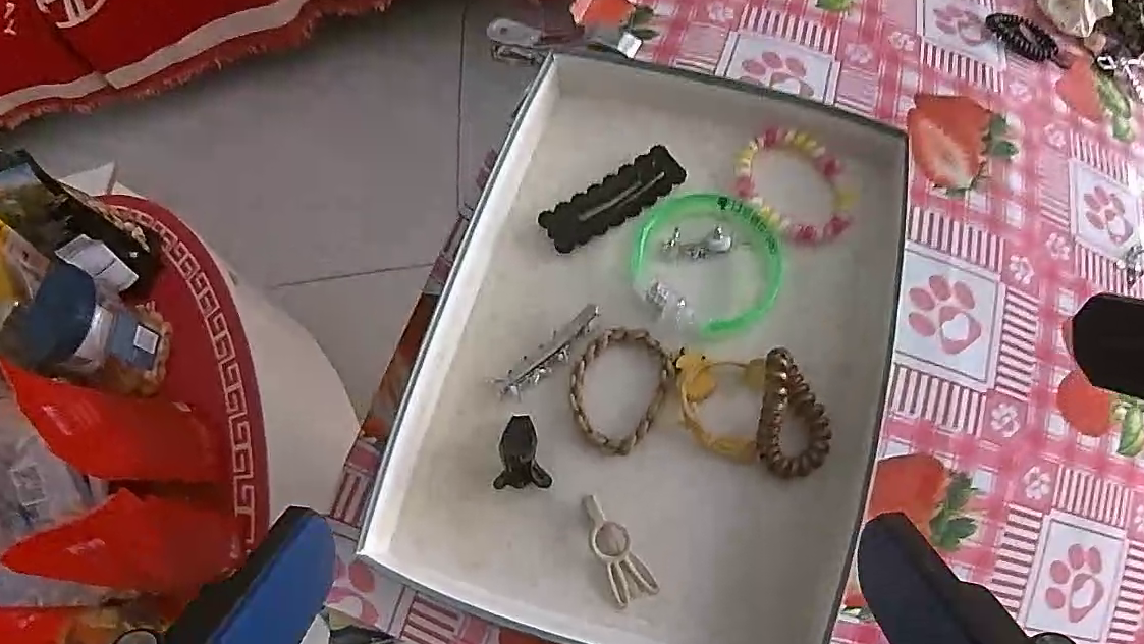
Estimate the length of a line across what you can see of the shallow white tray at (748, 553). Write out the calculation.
Physical size: about 22.0 cm
Edge pixels: (439, 306), (878, 423)
Size in the image = sqrt((878 - 439)^2 + (423 - 306)^2) = 454 px
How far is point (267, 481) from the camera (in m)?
0.510
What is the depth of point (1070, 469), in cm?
27.7
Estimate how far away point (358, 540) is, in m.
0.257
